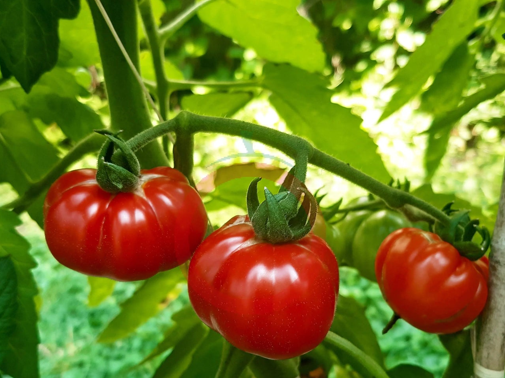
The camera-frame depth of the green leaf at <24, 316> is 41.9 cm.
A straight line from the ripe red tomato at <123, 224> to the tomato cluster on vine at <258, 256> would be 6.1 cm long.
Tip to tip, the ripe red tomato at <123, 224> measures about 7.0 cm.
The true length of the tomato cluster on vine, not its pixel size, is 19.1 cm.
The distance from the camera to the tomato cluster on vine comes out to 32.7 cm.
